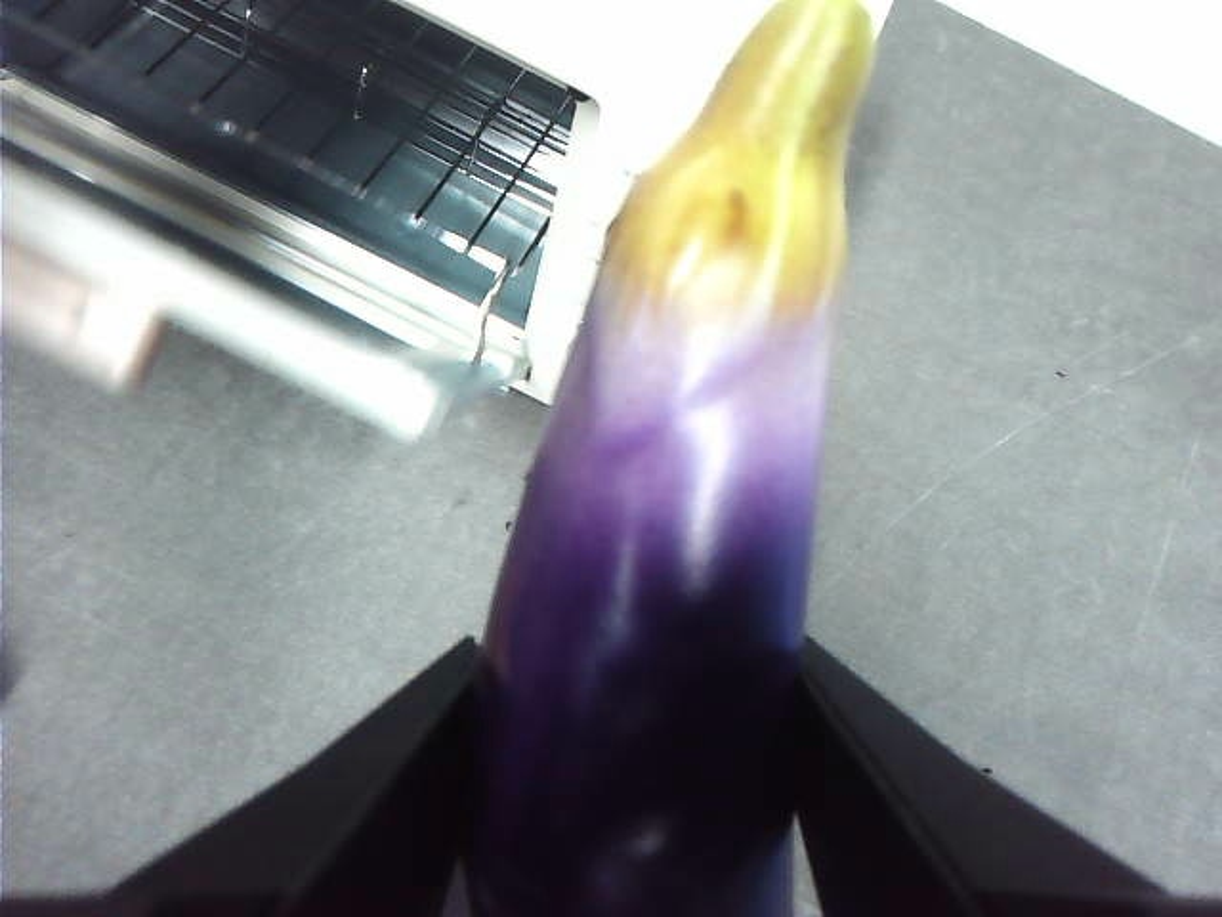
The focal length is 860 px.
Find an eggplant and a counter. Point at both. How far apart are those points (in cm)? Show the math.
Eggplant: at (669, 575), depth ~ 8.9 cm
Counter: at (1032, 480), depth ~ 48.8 cm
Gap across the image ~ 22.5 cm
Depth gap = 48.8 - 8.9 = 39.9 cm
Straight-line distance = sqrt(gap across the image**2 + depth gap**2) = sqrt(22.5**2 + 39.9**2) = 45.8 cm
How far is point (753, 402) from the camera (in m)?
0.089
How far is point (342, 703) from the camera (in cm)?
34.9
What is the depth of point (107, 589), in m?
0.345
